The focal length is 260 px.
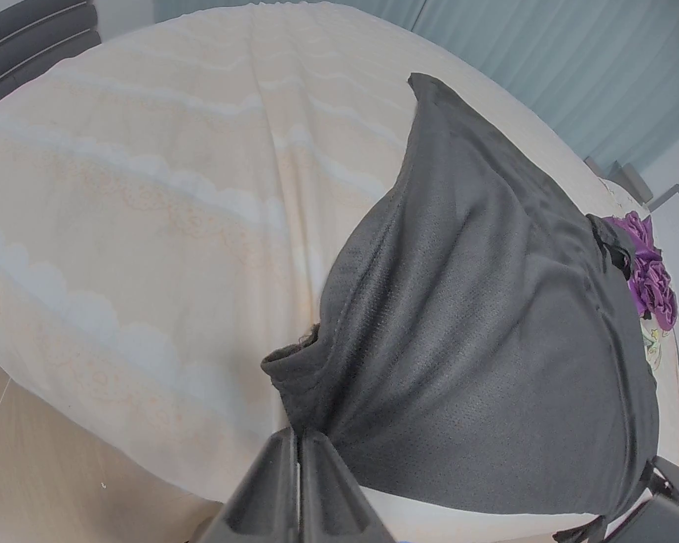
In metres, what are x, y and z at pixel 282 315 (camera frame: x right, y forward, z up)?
(-0.022, 0.095, -0.017)

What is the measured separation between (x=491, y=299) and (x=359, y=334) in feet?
0.284

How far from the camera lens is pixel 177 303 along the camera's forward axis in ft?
0.269

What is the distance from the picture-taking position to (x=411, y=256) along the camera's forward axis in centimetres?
12.6

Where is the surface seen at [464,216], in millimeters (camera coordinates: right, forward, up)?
(84, 167, 37)

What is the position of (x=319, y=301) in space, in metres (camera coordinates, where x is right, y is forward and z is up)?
(-0.008, 0.104, -0.012)

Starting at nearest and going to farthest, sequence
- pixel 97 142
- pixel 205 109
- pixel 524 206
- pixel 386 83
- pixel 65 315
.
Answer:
pixel 65 315, pixel 97 142, pixel 205 109, pixel 524 206, pixel 386 83

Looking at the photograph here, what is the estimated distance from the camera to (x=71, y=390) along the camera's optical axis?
57 millimetres

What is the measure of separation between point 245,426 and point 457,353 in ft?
0.327

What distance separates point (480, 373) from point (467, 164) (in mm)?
171

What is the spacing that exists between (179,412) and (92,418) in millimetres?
40

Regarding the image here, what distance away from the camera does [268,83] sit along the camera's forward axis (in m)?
0.183

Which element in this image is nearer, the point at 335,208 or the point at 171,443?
the point at 171,443

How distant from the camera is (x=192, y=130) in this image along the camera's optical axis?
129mm

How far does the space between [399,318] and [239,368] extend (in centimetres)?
6.9

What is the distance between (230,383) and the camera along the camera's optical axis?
0.078 meters

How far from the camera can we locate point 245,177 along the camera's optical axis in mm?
121

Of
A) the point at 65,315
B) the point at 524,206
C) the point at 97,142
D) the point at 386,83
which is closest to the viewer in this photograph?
the point at 65,315

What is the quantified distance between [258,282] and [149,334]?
4.6cm

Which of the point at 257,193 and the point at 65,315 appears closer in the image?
the point at 65,315

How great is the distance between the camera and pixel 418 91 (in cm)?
27.3

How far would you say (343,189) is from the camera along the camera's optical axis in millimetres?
144

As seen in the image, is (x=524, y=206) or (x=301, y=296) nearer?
(x=301, y=296)
